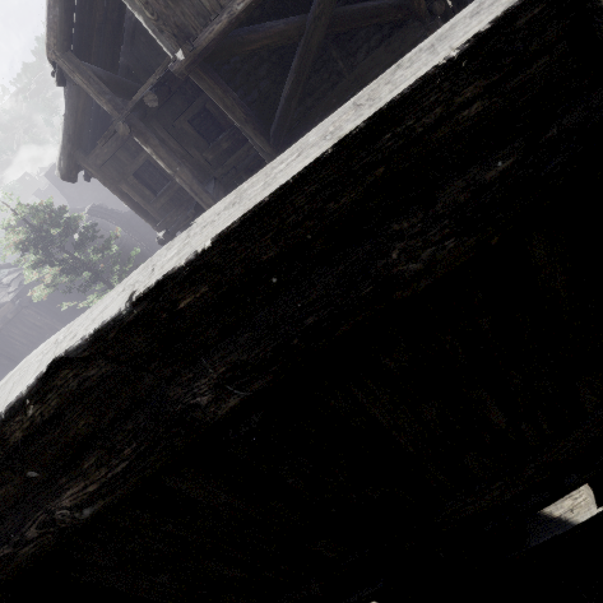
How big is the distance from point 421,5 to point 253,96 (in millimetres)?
4356

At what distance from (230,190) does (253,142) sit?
831cm

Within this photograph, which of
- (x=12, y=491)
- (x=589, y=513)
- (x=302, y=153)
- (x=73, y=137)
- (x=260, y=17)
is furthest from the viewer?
(x=73, y=137)

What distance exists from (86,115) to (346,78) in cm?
829

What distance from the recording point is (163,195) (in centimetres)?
1392

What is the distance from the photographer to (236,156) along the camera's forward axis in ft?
44.2

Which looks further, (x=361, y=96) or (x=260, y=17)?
(x=260, y=17)

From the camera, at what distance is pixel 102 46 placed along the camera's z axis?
1315 cm

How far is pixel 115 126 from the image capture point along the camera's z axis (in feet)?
33.7

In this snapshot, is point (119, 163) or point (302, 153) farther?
point (119, 163)

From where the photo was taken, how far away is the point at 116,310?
1.66 meters

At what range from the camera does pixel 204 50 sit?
7.93 m

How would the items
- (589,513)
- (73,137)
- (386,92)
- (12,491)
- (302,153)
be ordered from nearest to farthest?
(386,92) → (302,153) → (12,491) → (589,513) → (73,137)

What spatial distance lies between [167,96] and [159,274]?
11.8 m

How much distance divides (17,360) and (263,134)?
2772 cm

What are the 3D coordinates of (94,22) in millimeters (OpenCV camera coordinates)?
(-5229, -7182, 11589)

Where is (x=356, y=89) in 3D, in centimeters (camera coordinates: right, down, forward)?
(144, -526, 1040)

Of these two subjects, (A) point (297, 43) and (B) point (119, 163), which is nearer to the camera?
(A) point (297, 43)

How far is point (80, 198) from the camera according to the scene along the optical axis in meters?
47.0

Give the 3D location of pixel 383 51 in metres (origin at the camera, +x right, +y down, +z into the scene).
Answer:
(2.04, -6.01, 10.03)

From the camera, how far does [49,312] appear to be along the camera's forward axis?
2844cm

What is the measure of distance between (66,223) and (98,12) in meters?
11.0

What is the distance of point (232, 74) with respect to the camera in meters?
10.2
